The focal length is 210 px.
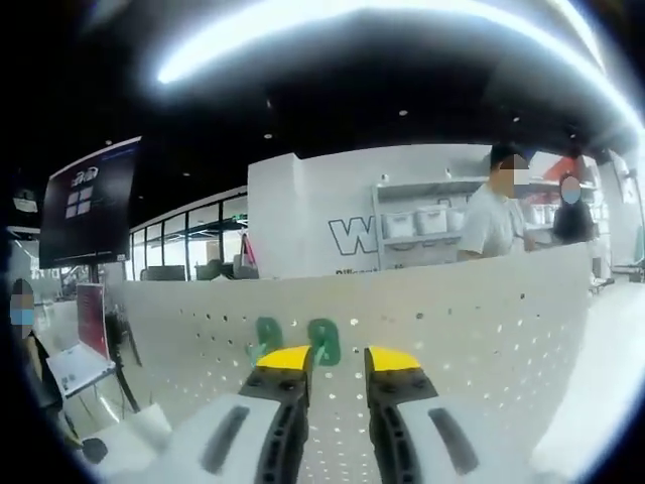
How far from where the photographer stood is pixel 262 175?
9.055 feet

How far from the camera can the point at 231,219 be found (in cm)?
367.5

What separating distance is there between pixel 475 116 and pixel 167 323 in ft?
10.149

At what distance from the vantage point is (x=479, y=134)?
215.4cm

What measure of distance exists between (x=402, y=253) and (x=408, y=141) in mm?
1546

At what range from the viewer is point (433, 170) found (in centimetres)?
248.5

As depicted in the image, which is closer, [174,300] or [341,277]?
[341,277]

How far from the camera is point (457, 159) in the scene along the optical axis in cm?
241.0

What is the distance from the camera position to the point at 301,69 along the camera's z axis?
4.545 feet

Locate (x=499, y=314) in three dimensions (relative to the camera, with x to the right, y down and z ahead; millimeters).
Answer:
(142, 58, 139)

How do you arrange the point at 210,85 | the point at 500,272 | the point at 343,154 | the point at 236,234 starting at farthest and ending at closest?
the point at 236,234
the point at 343,154
the point at 210,85
the point at 500,272

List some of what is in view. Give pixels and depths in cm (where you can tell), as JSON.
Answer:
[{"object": "plate", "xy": [474, 323], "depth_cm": 14.3}, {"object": "screen", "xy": [89, 202]}]

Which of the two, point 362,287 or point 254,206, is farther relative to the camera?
point 254,206

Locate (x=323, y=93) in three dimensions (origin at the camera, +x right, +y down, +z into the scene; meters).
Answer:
(-0.129, -1.547, 1.726)

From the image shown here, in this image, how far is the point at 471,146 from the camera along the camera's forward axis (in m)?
2.357

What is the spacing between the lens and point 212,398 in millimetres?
192

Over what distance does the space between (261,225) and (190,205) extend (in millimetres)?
2573

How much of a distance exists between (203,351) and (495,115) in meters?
3.224
